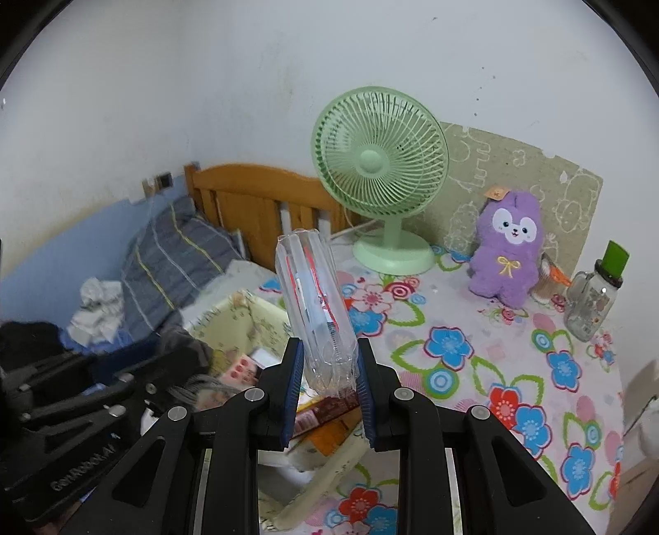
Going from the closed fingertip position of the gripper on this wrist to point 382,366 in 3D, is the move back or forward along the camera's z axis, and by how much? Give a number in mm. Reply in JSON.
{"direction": "back", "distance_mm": 31}

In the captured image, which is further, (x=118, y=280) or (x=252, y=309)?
(x=118, y=280)

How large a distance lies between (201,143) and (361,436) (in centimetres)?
123.9

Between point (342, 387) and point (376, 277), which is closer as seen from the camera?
point (342, 387)

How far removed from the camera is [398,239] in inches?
19.41

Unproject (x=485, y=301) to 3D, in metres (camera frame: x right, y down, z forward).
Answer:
(0.282, 0.035, 0.390)

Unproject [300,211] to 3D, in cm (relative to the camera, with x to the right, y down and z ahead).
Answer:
(-7.9, -21.1, 73.9)

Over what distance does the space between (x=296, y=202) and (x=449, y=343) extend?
58.3 centimetres

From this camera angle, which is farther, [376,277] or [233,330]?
[376,277]

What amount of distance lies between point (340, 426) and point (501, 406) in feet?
0.716

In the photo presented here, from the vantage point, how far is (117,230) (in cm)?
88.3

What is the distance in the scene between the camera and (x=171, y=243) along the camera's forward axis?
2.865 ft

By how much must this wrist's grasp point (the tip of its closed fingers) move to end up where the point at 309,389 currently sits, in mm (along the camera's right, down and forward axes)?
(-15, 48, 57)

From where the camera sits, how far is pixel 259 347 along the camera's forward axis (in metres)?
0.301

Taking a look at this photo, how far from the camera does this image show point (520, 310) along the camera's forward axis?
364mm

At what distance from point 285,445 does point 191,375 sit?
0.091 metres

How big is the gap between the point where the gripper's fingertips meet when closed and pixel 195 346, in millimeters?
79

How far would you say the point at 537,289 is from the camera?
0.375m

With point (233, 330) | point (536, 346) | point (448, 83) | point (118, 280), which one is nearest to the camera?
point (233, 330)

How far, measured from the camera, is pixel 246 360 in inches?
11.06

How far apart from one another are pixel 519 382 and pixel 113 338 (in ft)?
3.769

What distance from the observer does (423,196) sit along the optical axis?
1.137ft

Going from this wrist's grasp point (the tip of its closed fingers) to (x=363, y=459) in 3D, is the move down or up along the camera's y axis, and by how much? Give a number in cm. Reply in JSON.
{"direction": "down", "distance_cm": 14.1}

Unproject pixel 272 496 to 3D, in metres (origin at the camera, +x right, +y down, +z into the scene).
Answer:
(-0.052, 0.201, 0.170)

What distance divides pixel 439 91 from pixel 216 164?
0.910 metres

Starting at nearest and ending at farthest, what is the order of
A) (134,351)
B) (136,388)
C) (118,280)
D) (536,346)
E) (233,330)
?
(136,388), (134,351), (233,330), (536,346), (118,280)

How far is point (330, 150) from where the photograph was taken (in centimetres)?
35.6
